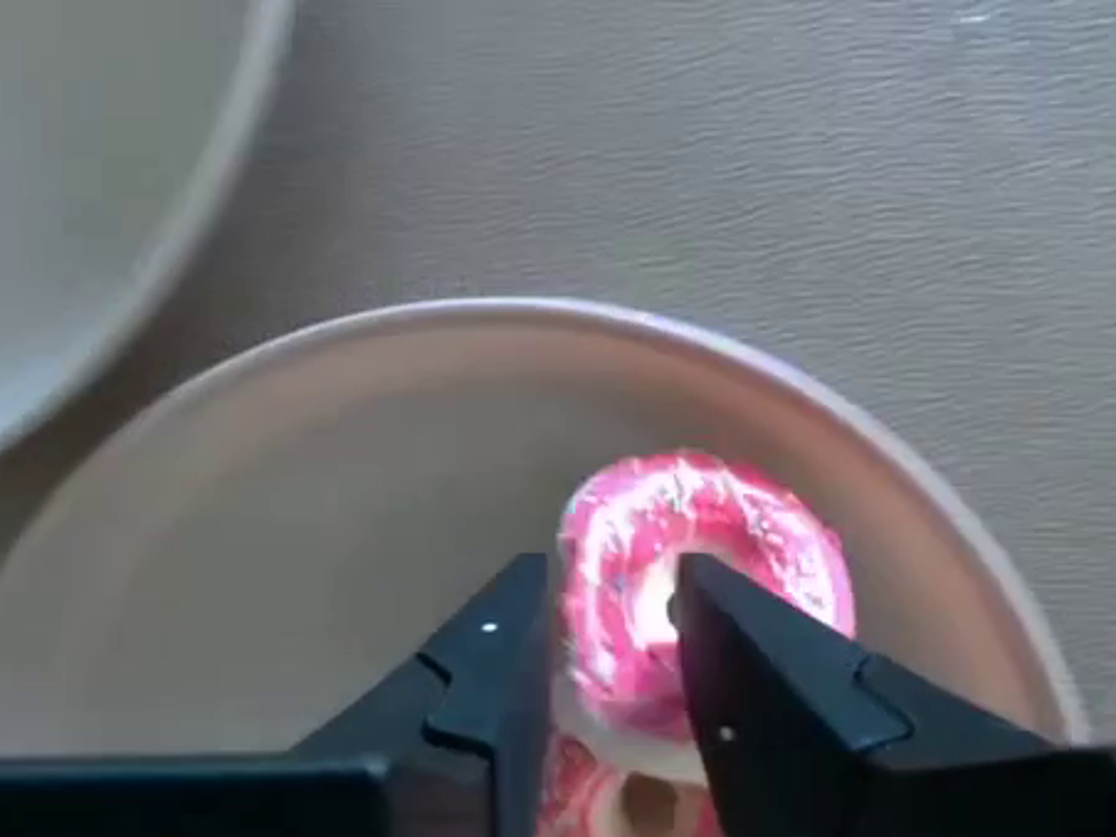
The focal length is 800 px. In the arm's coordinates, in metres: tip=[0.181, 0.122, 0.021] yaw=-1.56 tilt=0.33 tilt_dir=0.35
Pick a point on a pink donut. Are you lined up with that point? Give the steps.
Pink donut: at (756, 522)
Where the gripper would land: (630, 583)
Offset right in the picture ≈ 0.017 m
Offset up in the picture ≈ 0.009 m
Picture right, in the arm's axes = (cos(yaw), sin(yaw)) = (cos(-1.56), sin(-1.56)) = (0.011, -1.000)
Picture up, in the arm's axes = (-sin(yaw), cos(yaw)) = (1.000, 0.011)
Move = offset right * picture right + offset up * picture up = 0.017 * (0.011, -1.000) + 0.009 * (1.000, 0.011) = (0.009, -0.017) m
Goal = tip + move = (0.181, 0.122) + (0.009, -0.017) = (0.190, 0.105) m
Distance to move = sqrt(0.009^2 + (-0.017)^2) = 0.019 m
Lined up (within 0.02 m)? 0.019 < 0.02, so yes
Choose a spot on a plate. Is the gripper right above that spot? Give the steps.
Plate: at (240, 544)
Where the gripper would land: (630, 583)
Offset right in the picture ≈ -0.062 m
Offset up in the picture ≈ 0.002 m
Picture right, in the arm's axes = (cos(yaw), sin(yaw)) = (cos(-1.56), sin(-1.56)) = (0.011, -1.000)
Picture up, in the arm's axes = (-sin(yaw), cos(yaw)) = (1.000, 0.011)
Move = offset right * picture right + offset up * picture up = -0.062 * (0.011, -1.000) + 0.002 * (1.000, 0.011) = (0.001, 0.062) m
Goal = tip + move = (0.181, 0.122) + (0.001, 0.062) = (0.182, 0.184) m
Distance to move = sqrt(0.001^2 + 0.062^2) = 0.062 m
Lined up (within 0.02 m)? 0.062 >= 0.02, so no
